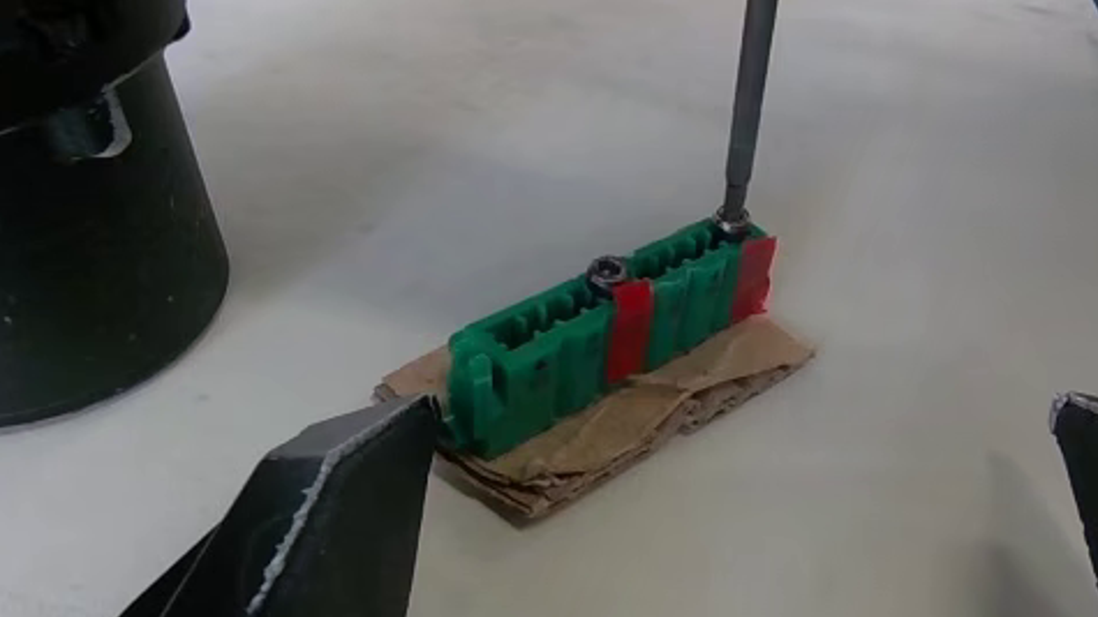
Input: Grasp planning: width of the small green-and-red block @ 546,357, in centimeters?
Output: 1.3 cm.
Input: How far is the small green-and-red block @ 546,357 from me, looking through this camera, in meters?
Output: 0.101 m.
